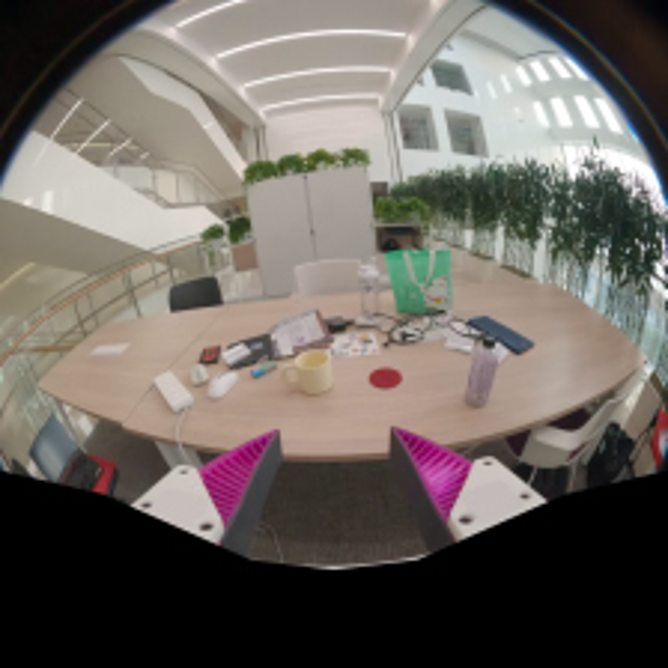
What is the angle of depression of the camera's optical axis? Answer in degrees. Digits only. 27
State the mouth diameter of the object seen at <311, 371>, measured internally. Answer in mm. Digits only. 82
